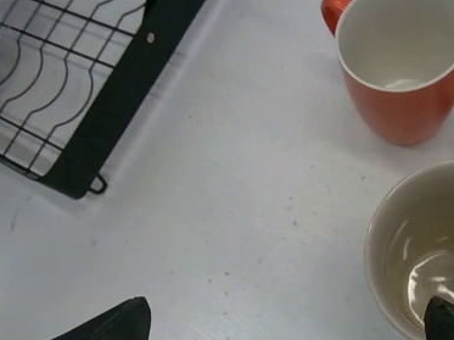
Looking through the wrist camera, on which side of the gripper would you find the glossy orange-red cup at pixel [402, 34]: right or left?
right
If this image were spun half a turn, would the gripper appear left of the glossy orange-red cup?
no
